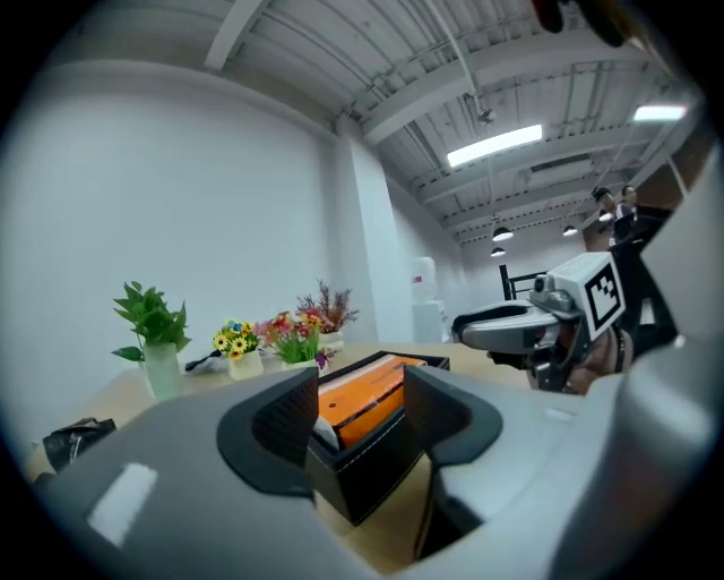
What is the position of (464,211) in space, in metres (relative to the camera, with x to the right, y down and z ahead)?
(2.802, -2.083, 4.026)

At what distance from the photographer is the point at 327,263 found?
1244mm

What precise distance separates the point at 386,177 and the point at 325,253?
5.437 feet

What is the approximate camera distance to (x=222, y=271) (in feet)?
2.418

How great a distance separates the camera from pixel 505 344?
13.0 cm

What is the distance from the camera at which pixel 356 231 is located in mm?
1235

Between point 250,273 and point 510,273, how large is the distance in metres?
6.081

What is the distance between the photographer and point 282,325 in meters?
0.313

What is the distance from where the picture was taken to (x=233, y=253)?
0.784 meters

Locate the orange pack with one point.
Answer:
(379, 390)

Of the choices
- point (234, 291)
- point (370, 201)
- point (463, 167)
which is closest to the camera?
point (234, 291)

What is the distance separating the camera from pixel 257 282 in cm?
86.7

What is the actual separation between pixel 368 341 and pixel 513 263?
5.507 metres

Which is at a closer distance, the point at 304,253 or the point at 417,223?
the point at 304,253

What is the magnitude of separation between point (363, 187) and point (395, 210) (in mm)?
1226

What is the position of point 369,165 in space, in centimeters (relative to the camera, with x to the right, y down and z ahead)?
(7.4, -117.8, 144.9)

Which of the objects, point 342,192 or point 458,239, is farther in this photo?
point 458,239

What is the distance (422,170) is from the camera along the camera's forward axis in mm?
2485
